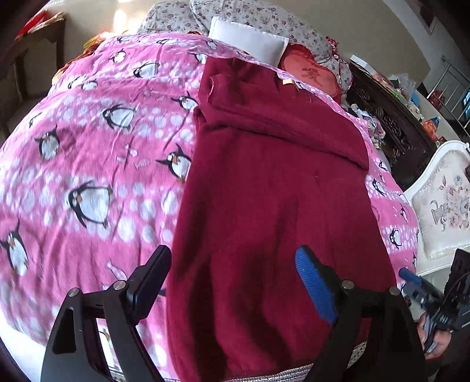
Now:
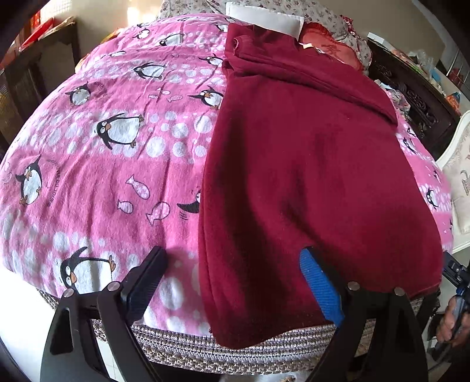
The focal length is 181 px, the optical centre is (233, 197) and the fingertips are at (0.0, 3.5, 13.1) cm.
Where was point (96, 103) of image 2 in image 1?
[65, 161]
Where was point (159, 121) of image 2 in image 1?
[128, 196]
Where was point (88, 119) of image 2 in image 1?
[59, 185]
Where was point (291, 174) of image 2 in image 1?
[249, 259]
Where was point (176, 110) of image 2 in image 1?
[144, 182]
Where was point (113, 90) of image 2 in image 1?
[82, 141]
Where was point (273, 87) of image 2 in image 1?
[244, 145]
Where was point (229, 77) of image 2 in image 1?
[200, 133]
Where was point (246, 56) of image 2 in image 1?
[220, 105]
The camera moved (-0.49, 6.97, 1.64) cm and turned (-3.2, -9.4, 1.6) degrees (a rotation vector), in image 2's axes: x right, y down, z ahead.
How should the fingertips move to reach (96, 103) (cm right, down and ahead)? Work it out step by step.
In image 1: (65, 161)
Lens distortion: too large to triangulate
Estimated depth ≈ 15.1 cm
Right of the camera ≈ -16.9 cm
Down from the camera ≈ -11.5 cm
From the fingertips = (right, down, depth) − fingertips = (-16.9, -11.5, 15.1) − (0.0, 3.5, 13.1) = (-16.9, -15.0, 2.0) cm
Between the fingers? no
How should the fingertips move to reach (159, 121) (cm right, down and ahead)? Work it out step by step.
In image 1: (128, 196)
Lens distortion: too large to triangulate
Estimated depth ≈ 16.2 cm
Right of the camera ≈ -7.6 cm
Down from the camera ≈ -7.8 cm
From the fingertips = (right, down, depth) − fingertips = (-7.6, -7.8, 16.2) − (0.0, 3.5, 13.1) = (-7.6, -11.3, 3.1) cm
Between the fingers? no
